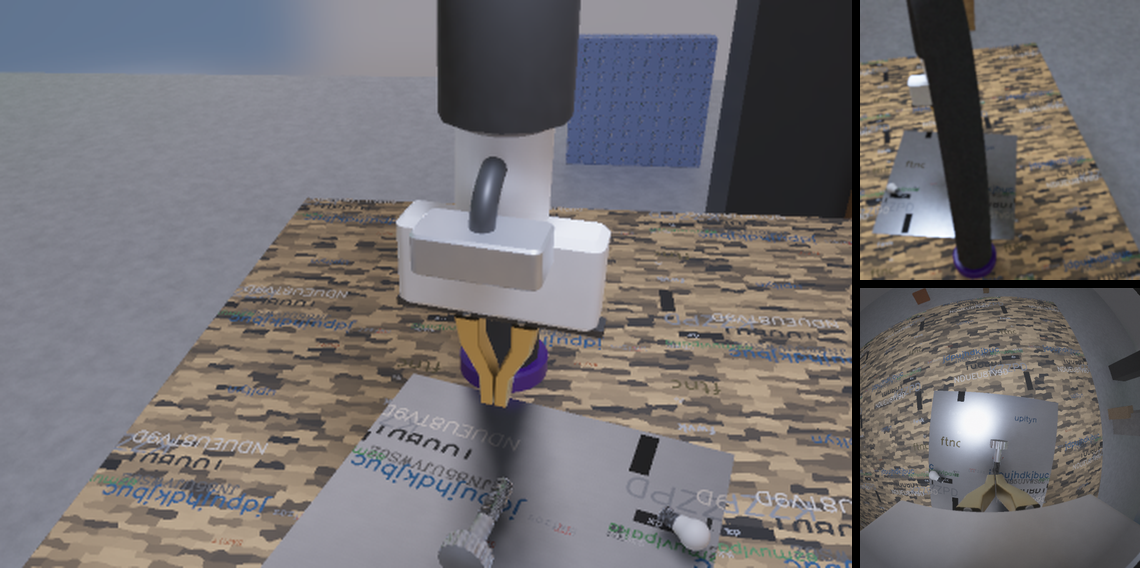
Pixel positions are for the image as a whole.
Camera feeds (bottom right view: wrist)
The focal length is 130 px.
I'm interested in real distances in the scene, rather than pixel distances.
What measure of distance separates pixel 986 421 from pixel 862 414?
43.7cm

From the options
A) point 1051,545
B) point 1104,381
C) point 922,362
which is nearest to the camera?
point 1051,545

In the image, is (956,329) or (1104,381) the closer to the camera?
(956,329)

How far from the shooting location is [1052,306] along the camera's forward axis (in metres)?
0.302

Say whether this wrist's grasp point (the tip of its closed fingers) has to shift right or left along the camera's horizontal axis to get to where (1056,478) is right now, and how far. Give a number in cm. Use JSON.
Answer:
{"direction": "right", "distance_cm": 16.0}

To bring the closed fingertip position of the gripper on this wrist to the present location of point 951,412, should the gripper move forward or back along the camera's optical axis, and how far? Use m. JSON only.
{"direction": "forward", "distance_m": 0.142}

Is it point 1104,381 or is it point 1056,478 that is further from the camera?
point 1104,381

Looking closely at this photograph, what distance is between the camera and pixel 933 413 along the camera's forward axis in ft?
0.874

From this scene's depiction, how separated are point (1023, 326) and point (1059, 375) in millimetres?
184

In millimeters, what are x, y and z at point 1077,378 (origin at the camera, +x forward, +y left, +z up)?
(306, -236, 145)

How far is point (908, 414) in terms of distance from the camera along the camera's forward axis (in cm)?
26.0

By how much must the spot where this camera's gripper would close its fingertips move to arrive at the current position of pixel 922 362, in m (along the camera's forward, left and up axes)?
(0.133, 0.201, 0.239)

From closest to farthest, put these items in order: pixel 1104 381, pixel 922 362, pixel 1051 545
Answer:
pixel 1051 545
pixel 922 362
pixel 1104 381

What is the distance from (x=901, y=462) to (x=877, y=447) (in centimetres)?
11.3

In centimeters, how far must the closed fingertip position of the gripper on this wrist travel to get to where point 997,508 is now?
21.8

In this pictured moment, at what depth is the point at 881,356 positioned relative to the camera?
0.240m

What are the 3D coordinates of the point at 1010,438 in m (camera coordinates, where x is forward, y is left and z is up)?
(0.285, -0.023, -0.023)

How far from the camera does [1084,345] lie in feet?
4.166

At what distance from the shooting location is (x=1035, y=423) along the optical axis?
0.291m

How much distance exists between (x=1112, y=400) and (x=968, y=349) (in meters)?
2.068

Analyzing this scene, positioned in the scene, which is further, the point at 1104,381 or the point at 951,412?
the point at 1104,381

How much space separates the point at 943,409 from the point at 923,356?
174mm

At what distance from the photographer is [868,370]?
0.769 feet

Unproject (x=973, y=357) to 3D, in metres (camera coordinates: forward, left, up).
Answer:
(0.275, 0.063, 0.179)

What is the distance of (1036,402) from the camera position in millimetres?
291

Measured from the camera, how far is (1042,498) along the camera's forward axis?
0.972 ft

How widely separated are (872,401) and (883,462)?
0.200m
